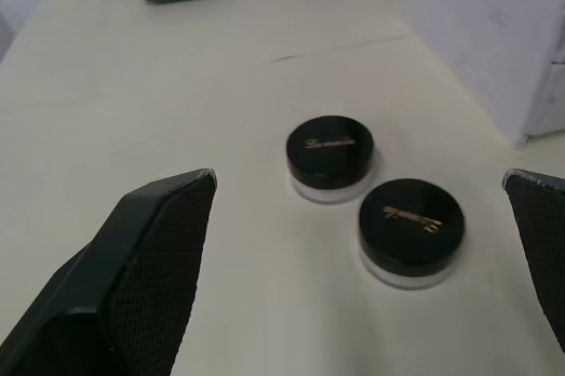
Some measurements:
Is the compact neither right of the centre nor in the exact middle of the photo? No.
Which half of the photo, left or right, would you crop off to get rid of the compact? Right.
